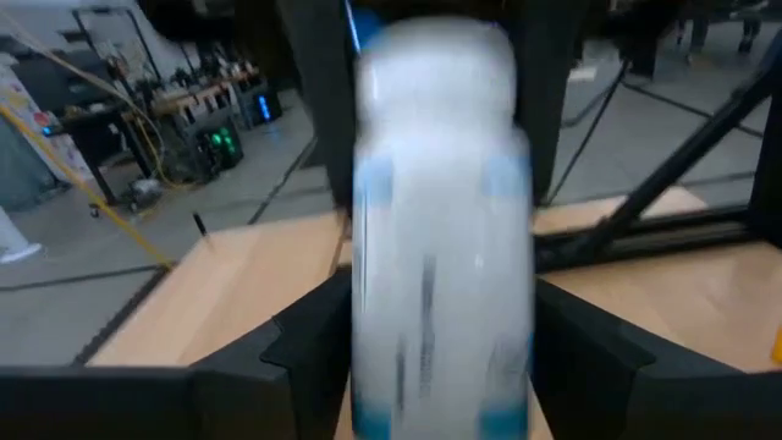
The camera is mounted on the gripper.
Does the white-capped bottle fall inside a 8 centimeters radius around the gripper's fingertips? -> yes
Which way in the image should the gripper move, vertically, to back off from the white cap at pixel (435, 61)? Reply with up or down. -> down
